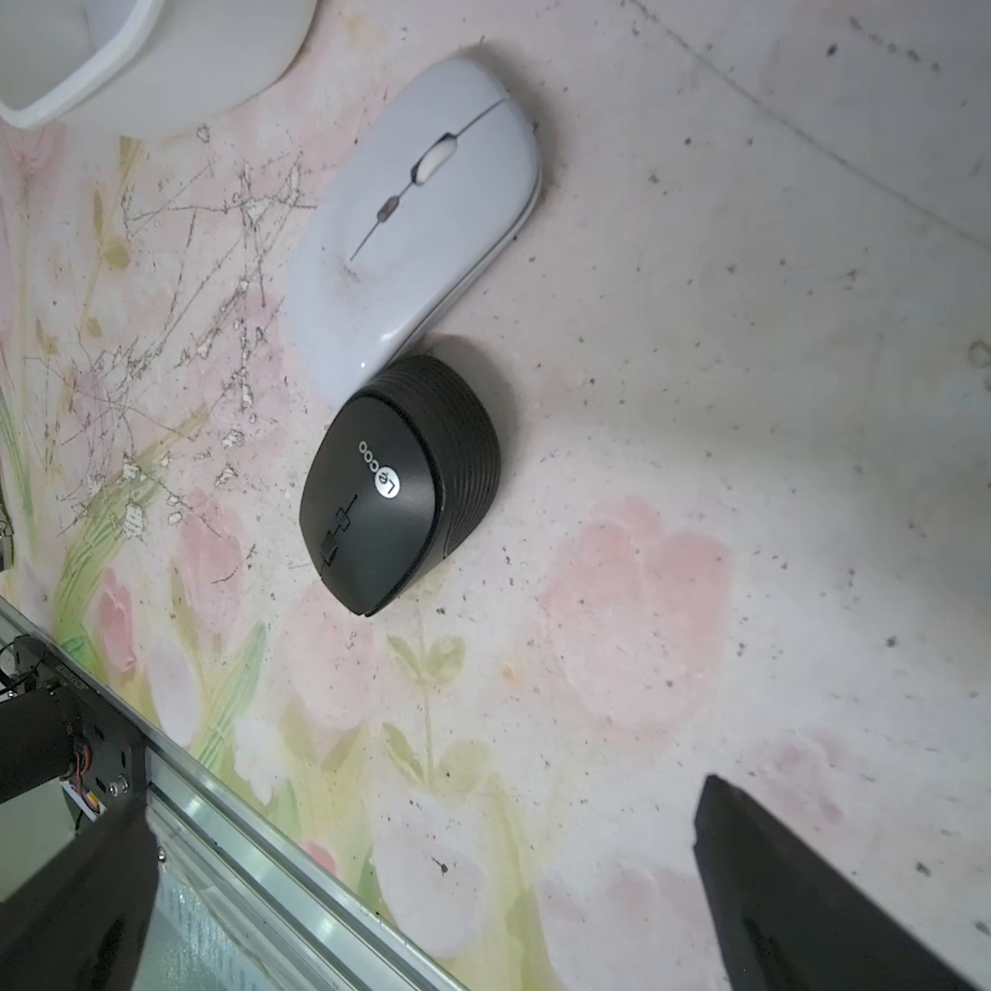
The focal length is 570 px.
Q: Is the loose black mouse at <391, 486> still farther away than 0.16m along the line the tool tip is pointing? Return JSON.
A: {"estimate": false}
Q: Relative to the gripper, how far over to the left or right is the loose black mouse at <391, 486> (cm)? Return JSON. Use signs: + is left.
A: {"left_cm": 1.1}
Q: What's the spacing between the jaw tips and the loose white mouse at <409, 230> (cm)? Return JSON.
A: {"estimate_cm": 14.6}
